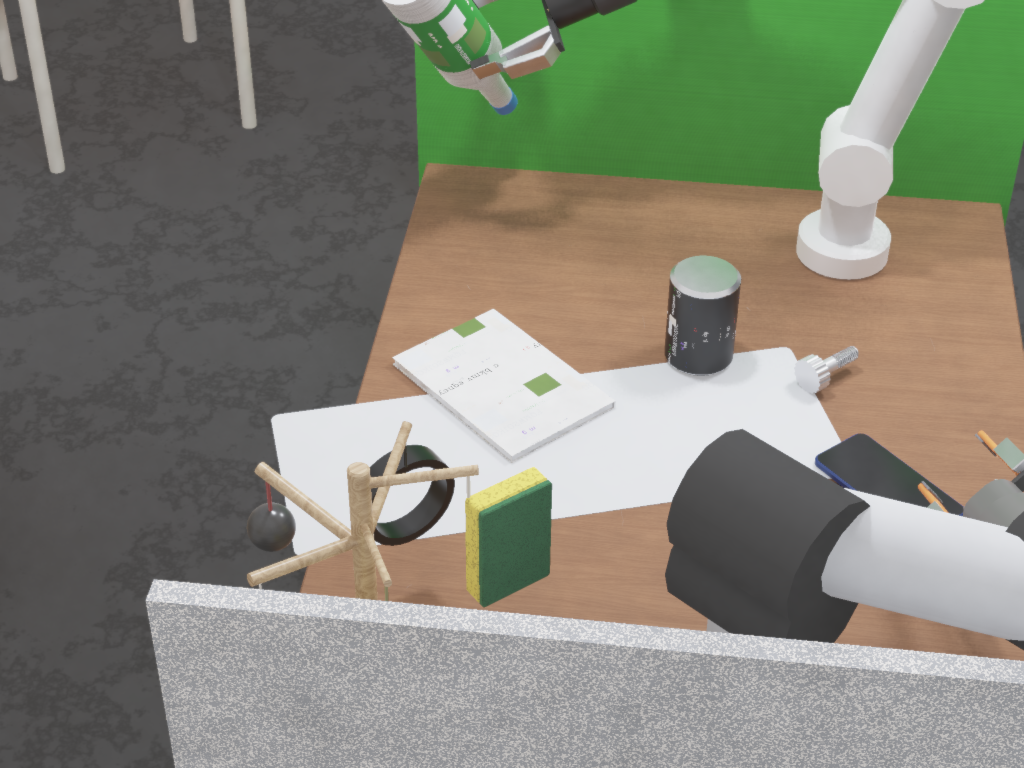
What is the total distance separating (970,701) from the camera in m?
1.175

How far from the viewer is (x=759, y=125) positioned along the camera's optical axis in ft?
7.066

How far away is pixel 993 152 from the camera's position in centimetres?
213.8

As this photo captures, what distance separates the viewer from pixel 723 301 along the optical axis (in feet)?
6.095

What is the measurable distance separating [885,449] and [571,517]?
33.2cm

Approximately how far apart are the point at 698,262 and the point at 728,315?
0.066 m

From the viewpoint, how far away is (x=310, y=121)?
3.538 meters

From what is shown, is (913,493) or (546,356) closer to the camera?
(913,493)

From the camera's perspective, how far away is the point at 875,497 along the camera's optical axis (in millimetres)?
1399

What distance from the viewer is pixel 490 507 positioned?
145.4 centimetres

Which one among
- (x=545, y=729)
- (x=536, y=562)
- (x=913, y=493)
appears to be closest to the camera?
(x=545, y=729)

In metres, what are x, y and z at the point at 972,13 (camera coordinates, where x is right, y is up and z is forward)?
(0.518, 0.417, 2.030)

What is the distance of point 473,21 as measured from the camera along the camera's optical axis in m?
1.940

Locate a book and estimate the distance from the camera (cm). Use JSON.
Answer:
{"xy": [503, 384], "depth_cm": 189.3}

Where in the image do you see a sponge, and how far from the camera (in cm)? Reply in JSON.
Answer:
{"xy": [508, 536], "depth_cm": 148.1}

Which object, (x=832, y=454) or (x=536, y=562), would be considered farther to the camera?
(x=832, y=454)

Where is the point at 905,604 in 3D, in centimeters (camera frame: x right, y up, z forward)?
(30.1, -16.9, 138.0)

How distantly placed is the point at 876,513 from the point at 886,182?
2.265 feet

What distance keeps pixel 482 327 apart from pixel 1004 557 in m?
0.752
